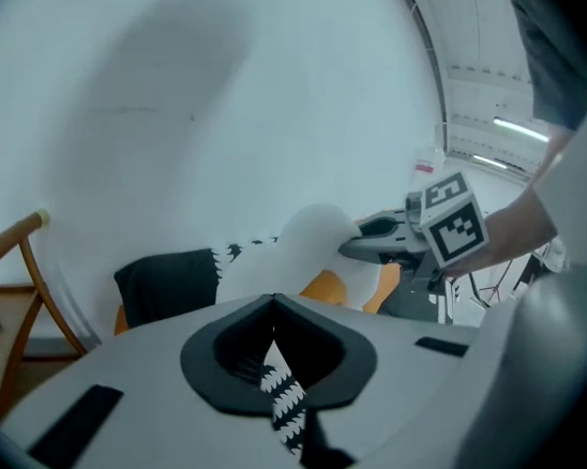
Point to the pale wall. Write NOT_FOUND for anything that's not in the picture. -> column 198, row 90
